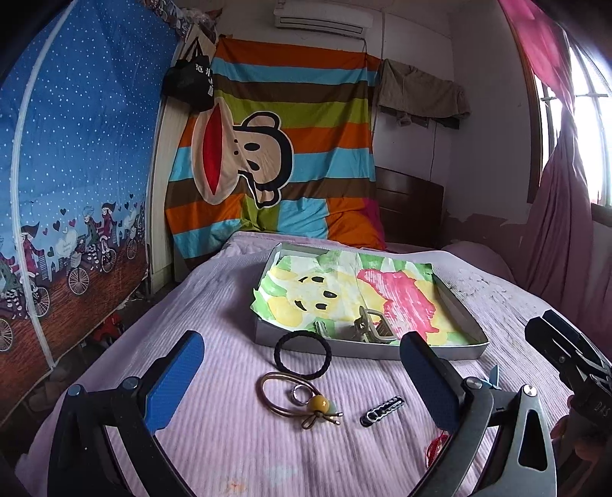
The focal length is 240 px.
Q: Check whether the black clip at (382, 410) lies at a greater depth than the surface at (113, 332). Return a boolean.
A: false
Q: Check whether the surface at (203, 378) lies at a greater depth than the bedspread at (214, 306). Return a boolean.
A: false
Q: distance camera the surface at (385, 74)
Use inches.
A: About 50.3 inches from the camera.
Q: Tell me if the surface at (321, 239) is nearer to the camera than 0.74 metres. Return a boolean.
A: false
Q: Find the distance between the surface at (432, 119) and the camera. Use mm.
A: Estimated at 1453 millimetres.
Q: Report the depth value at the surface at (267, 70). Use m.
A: It's 1.220 metres away.
